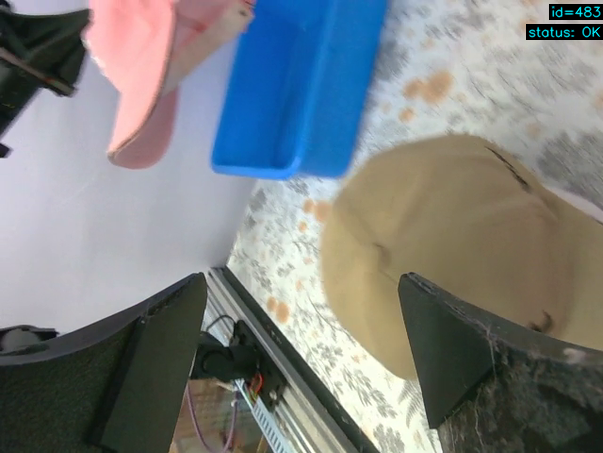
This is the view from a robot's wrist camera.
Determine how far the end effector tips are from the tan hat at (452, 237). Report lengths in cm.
10.4 centimeters
